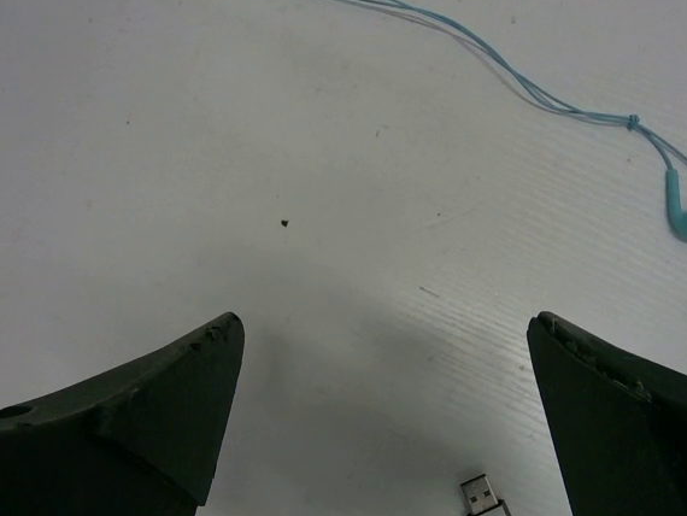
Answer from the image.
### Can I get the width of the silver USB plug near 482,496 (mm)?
12 mm

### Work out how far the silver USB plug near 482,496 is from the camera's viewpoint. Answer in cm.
19.2 cm

